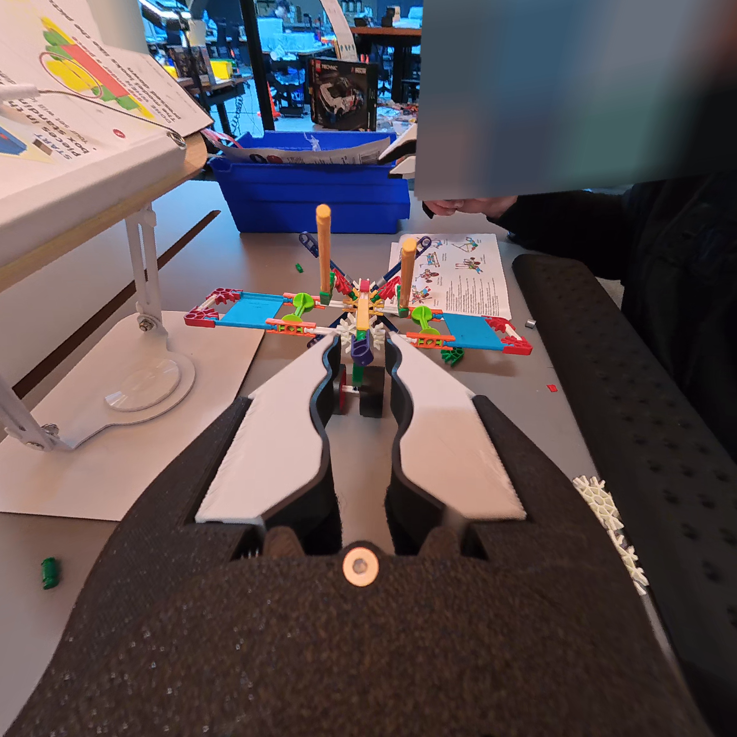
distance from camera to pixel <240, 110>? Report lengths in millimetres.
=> The depth of pixel <240, 110> is 3384 millimetres.
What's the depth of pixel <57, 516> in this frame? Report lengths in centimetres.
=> The z-distance from the camera to pixel <57, 516> is 21.4 centimetres.
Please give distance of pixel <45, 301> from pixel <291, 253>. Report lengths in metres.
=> In the real scene, pixel <45, 301> and pixel <291, 253> are separated by 0.309 metres, point to point.
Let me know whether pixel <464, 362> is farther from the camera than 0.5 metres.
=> no
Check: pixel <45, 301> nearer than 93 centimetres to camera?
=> yes
